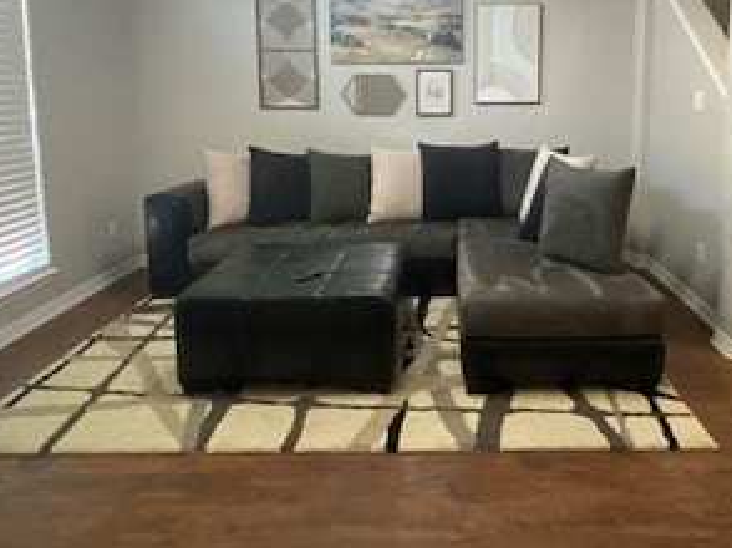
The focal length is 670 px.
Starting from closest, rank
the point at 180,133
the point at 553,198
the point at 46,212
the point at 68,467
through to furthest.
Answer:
the point at 68,467
the point at 553,198
the point at 46,212
the point at 180,133

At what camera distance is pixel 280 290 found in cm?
313

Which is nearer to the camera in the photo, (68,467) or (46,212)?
(68,467)

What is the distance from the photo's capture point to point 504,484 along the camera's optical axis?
243 cm

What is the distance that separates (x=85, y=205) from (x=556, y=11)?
141 inches

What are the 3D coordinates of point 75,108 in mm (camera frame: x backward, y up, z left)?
(-4505, 1117, 1849)

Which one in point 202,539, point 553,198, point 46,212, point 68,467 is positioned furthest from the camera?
point 46,212

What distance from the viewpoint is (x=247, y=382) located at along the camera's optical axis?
3235mm

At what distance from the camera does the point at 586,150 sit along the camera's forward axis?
496cm

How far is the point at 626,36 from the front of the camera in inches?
183

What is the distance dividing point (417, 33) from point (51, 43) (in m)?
2.41

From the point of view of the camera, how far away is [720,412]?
110 inches

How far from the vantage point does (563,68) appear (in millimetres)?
4782

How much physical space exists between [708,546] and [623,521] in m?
0.25

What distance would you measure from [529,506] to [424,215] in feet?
8.38

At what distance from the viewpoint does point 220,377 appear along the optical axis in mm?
3148

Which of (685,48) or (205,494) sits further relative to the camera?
(685,48)

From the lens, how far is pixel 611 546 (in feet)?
6.90

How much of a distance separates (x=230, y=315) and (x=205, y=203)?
1.74 m

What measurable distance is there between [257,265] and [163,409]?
2.60 feet

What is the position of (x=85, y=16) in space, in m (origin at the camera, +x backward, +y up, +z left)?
(-4.51, 1.75, 1.84)

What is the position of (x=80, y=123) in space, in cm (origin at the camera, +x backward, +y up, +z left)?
(-458, 103, 184)

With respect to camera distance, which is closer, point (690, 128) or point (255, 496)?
point (255, 496)
